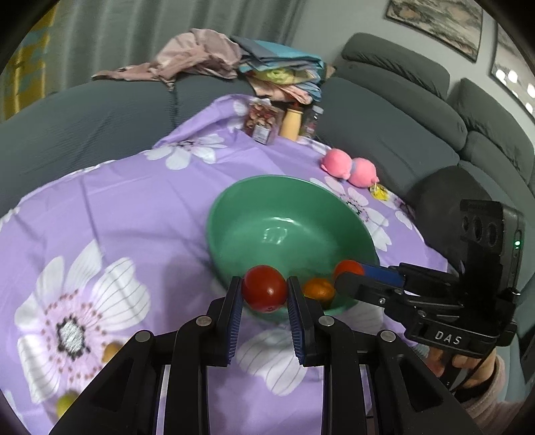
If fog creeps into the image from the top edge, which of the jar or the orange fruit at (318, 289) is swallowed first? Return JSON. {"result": "the jar"}
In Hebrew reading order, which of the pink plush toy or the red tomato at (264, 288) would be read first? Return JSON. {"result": "the pink plush toy"}
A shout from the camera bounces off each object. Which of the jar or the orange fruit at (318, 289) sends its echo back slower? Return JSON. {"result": "the jar"}
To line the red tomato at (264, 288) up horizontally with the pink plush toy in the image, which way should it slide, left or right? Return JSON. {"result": "right"}
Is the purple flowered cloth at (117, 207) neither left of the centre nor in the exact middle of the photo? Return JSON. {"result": "no"}
